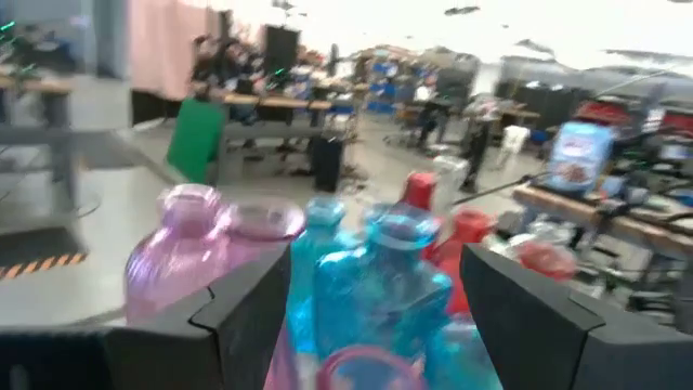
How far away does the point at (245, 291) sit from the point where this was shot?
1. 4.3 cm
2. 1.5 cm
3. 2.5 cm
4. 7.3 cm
4
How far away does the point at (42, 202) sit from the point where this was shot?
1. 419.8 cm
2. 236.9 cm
2
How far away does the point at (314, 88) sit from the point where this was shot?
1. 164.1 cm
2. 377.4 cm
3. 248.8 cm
2
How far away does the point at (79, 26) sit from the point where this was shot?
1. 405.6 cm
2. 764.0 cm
1
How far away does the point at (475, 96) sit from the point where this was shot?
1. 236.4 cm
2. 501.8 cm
2
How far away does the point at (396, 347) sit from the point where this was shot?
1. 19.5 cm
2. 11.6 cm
1
